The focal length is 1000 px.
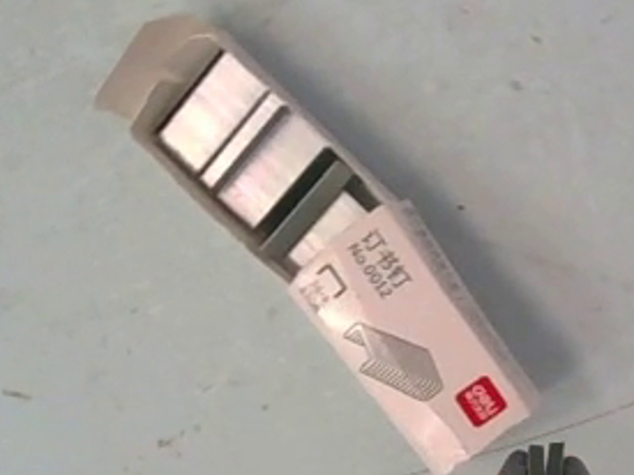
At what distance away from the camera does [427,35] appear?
0.733 feet

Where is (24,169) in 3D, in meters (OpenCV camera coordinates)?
(-0.065, -0.015, 0.255)

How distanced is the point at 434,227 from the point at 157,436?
86 mm

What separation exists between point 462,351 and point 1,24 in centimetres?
12.9

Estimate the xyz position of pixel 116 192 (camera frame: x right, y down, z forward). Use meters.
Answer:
(-0.044, -0.009, 0.249)

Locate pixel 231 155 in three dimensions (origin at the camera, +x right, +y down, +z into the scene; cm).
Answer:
(-1.7, -1.7, 23.1)

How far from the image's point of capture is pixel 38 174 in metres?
0.25

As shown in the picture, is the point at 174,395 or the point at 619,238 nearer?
the point at 619,238

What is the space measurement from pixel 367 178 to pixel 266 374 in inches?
2.19

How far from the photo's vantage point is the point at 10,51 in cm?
25.2

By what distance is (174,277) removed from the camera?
24.7 cm

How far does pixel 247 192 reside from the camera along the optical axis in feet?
0.77

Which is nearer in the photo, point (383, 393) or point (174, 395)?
point (383, 393)

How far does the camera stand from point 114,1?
243 millimetres

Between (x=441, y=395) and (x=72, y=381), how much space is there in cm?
9.8

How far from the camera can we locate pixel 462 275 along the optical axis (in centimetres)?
22.7

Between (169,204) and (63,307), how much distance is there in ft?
0.12

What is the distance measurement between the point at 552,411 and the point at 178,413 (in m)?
0.09

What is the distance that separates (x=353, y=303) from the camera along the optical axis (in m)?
0.21

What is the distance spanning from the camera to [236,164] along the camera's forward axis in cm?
23.0
